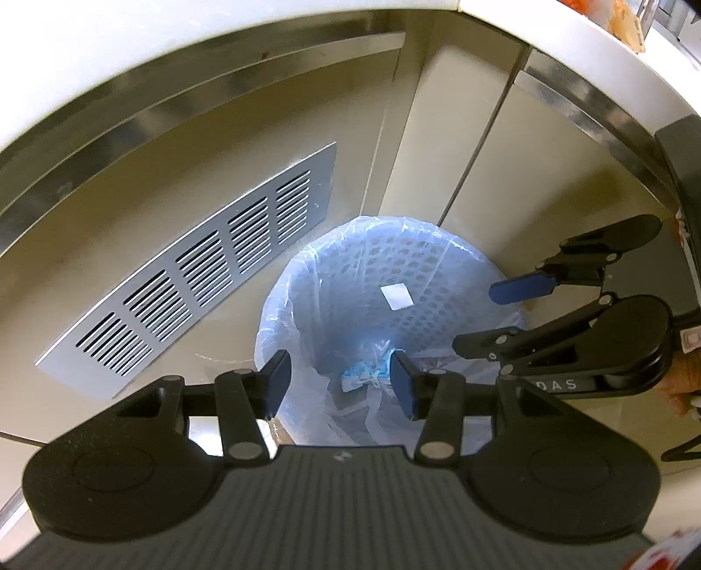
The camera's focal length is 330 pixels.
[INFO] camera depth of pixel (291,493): 48 millimeters.
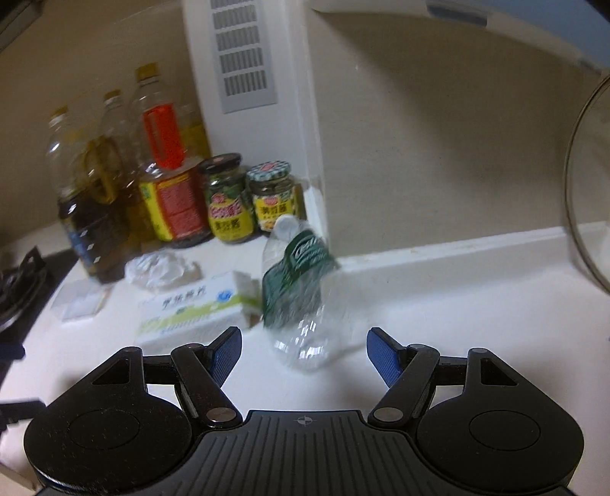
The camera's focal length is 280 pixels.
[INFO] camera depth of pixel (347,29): 143 millimeters.
